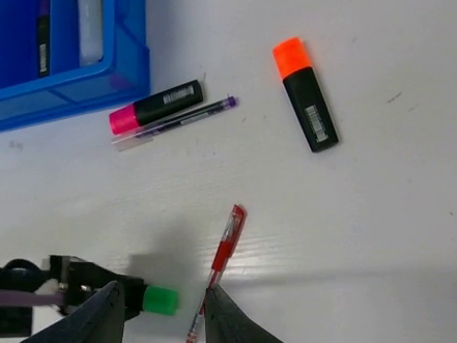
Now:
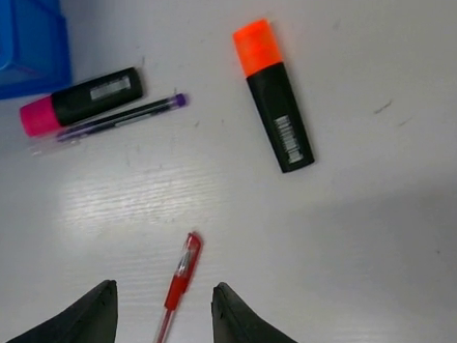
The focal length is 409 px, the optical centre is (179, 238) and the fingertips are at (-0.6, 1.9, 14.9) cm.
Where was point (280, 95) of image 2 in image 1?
[309, 90]
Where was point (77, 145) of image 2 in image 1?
[150, 141]
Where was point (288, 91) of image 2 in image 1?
[316, 87]
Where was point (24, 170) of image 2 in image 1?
[107, 162]
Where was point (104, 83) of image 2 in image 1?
[174, 91]
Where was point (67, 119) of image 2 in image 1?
[144, 120]
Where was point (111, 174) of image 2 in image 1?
[175, 162]
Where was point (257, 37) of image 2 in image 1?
[291, 50]
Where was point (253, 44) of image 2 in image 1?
[287, 54]
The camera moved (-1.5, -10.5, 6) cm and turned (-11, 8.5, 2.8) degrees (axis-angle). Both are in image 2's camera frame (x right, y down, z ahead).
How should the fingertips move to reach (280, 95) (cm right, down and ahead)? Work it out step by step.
In image 1: (309, 90)
Lens distortion: small
With the camera's turn undone = (309, 90) rotated by (11, -8.5, -2.8) degrees = (244, -5)
Parallax in y = -5 - 95 = -100 px
Pixels from centre = -5 - 238 = -243 px
Depth = (focal length · move down - pixels from centre · move ahead) / parallax = (409 · (-10.5) - (-243) · 6) / (-100) = (-4294.5 - (-1458)) / (-100) = -2836.5 / (-100) = 28.4 cm
Right of the camera ≈ 7.1 cm
Down from the camera ≈ -10.0 cm
Offset = (right, down, depth) - fingertips = (7.1, -10.0, 28.4) - (-0.6, 1.9, 14.9) = (7.7, -11.9, 13.5) cm
Between the fingers? no
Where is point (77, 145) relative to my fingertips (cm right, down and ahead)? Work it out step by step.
In image 1: (150, 141)
Lens distortion: small
With the camera's turn undone = (150, 141) rotated by (11, -8.5, -2.8) degrees = (76, 53)
Parallax in y = 53 - 145 = -92 px
Pixels from centre = 53 - 238 = -185 px
Depth = (focal length · move down - pixels from centre · move ahead) / parallax = (409 · (-10.5) - (-185) · 6) / (-92) = (-4294.5 - (-1110)) / (-92) = -3184.5 / (-92) = 34.6 cm
Right of the camera = (x - centre x) · depth / focal length = (77 - 179) · 34.6 / 409 = -8.6 cm
Down from the camera = (y - centre y) · depth / focal length = (145 - 238) · 34.6 / 409 = -7.9 cm
Offset = (right, down, depth) - fingertips = (-8.6, -7.9, 34.6) - (-0.6, 1.9, 14.9) = (-8.0, -9.8, 19.7) cm
Between the fingers? no
